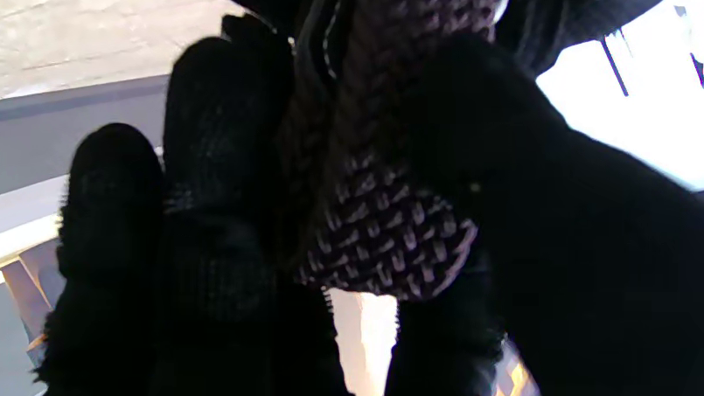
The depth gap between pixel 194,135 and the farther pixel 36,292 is 265 mm.
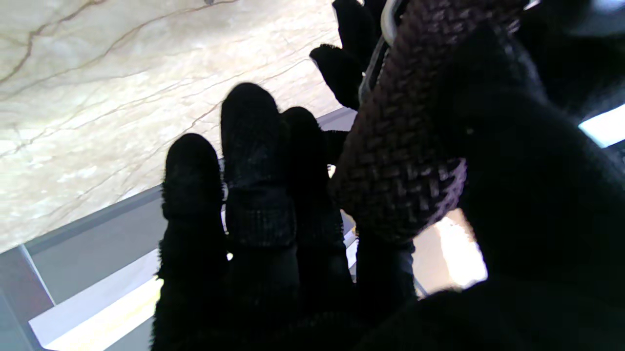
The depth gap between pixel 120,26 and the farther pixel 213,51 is 64 mm.
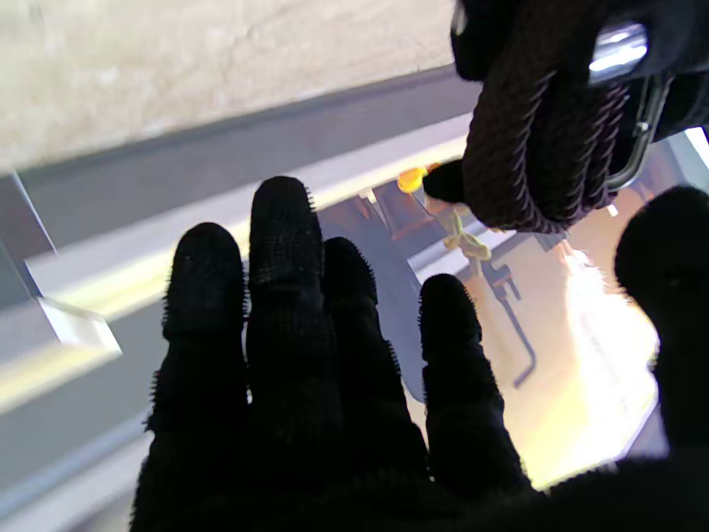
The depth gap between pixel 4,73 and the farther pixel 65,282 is 113 mm.
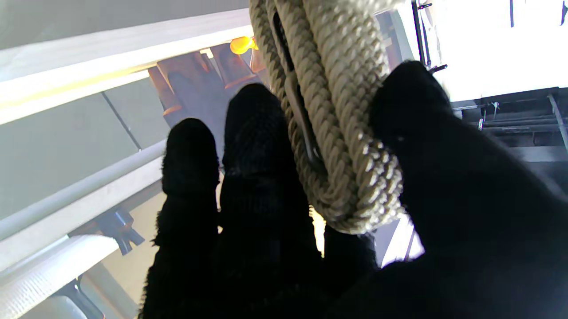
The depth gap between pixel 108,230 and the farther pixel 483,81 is 3192 mm.
